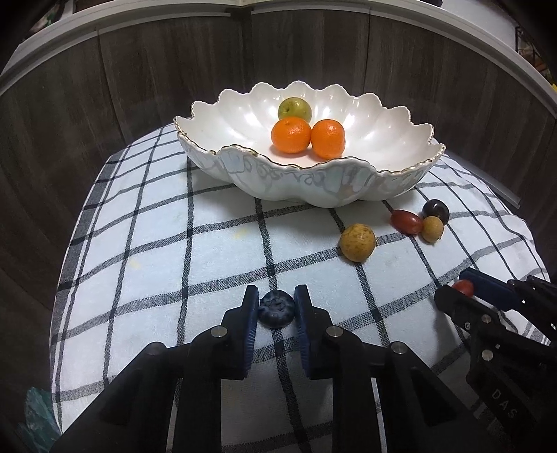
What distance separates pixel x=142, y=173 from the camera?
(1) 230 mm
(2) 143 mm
1
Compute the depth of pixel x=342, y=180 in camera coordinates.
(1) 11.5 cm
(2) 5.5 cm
1
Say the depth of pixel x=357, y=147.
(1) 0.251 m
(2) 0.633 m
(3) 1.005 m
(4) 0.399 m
1
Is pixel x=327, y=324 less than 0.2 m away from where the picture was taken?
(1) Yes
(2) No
1
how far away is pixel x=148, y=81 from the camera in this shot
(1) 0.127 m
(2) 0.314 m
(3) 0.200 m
2
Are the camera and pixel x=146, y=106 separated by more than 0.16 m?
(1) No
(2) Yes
2
